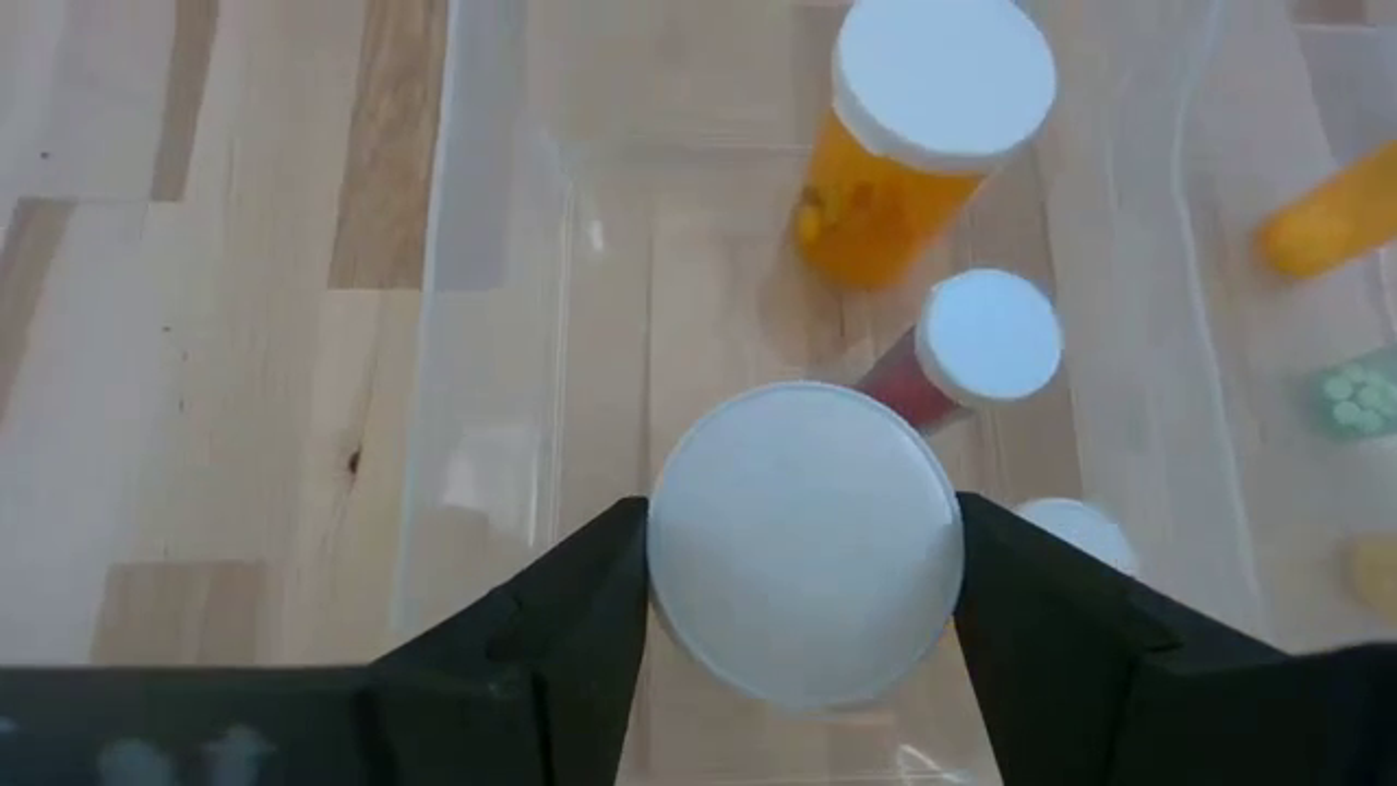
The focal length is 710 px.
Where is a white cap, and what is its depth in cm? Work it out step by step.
Pixel: (808, 546)
Edge pixels: (805, 383), (805, 708)
Size in pixels = 708 - 383 = 325 px
Actual size ≈ 4.4 cm
Depth = focal length · actual size / size in pixels = 710 · 4.4 / 325 = 9.6 cm
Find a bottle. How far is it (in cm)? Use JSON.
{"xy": [944, 62], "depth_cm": 14.0}
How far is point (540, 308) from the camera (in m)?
0.196
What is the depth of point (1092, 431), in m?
0.197
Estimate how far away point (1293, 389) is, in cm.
20.4
